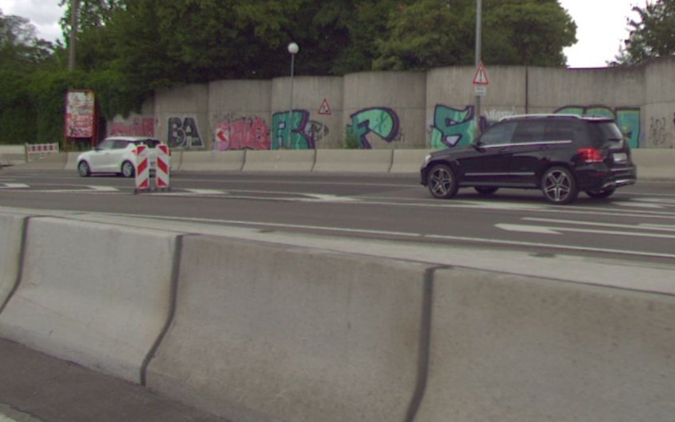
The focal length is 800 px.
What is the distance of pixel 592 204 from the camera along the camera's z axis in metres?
14.5

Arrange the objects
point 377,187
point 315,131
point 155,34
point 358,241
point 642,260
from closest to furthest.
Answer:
point 642,260
point 358,241
point 377,187
point 315,131
point 155,34

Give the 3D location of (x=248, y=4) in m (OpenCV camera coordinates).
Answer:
(-4.29, -9.78, 38.81)

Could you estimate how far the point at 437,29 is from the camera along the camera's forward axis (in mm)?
32183

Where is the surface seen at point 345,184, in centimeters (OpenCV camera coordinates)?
(26, -77, 2324)

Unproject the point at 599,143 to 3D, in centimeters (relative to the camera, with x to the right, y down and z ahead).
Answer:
(468, -116, 1388)

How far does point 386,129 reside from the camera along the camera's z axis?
33385mm

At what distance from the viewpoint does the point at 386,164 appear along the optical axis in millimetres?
27133

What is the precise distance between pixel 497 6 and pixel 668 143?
18.5 metres

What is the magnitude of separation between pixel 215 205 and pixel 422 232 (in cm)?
644

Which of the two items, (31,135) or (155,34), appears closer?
(155,34)

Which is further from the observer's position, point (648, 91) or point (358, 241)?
point (648, 91)

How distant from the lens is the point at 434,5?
31.0 m

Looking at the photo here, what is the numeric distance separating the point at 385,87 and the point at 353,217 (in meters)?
20.3

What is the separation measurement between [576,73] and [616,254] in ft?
73.6

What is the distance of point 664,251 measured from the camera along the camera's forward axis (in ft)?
29.2

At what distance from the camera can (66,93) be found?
4780 cm

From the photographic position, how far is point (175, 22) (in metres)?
41.9

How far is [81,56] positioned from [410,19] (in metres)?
34.0

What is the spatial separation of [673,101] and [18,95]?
39.2m

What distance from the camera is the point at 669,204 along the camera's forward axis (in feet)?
45.6

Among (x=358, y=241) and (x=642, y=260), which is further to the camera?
(x=358, y=241)

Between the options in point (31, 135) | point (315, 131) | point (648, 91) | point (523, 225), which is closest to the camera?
point (523, 225)
